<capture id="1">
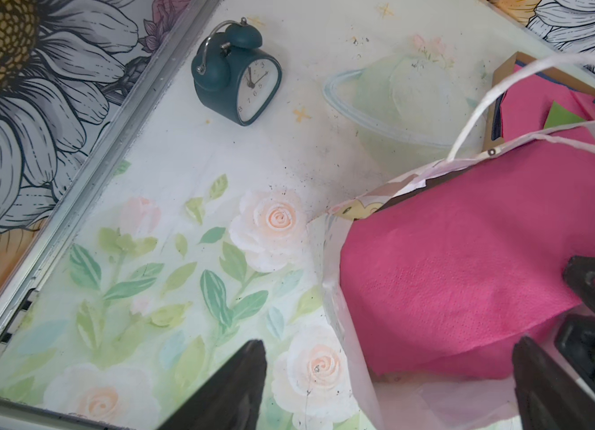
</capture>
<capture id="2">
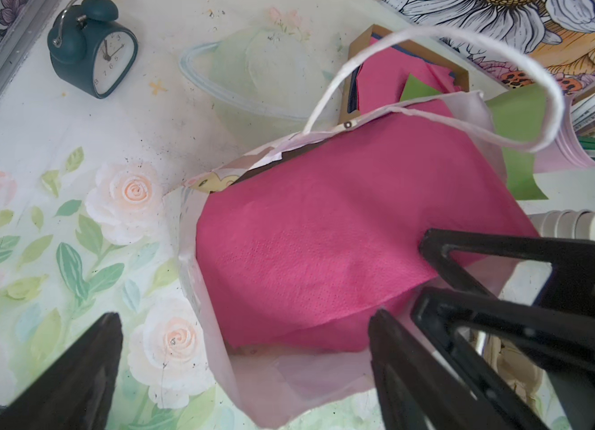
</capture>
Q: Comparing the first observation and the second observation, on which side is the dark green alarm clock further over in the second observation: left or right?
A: Left
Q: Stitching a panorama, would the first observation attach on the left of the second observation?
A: Yes
